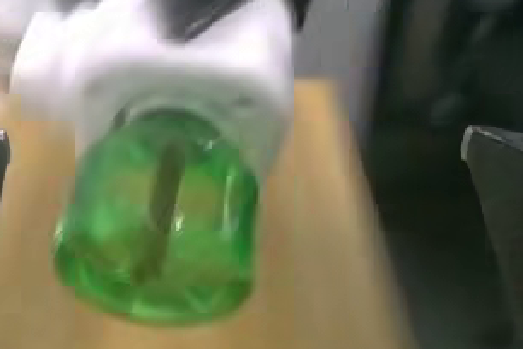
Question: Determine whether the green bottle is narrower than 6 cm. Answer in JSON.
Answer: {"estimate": true}

